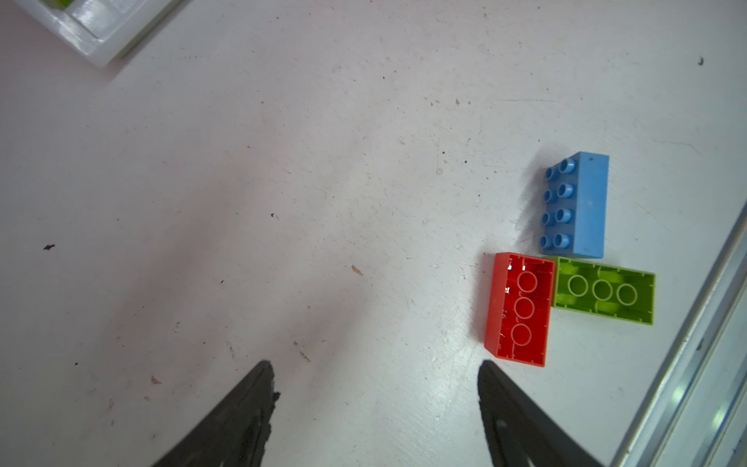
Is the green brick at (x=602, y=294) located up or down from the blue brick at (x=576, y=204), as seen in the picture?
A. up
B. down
B. down
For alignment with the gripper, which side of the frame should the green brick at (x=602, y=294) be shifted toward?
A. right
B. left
B. left
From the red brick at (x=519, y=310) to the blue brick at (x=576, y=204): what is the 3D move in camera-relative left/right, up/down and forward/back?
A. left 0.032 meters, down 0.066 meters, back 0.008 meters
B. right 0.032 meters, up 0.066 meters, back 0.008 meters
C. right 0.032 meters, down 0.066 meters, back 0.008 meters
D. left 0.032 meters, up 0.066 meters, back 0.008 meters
B. right 0.032 meters, up 0.066 meters, back 0.008 meters
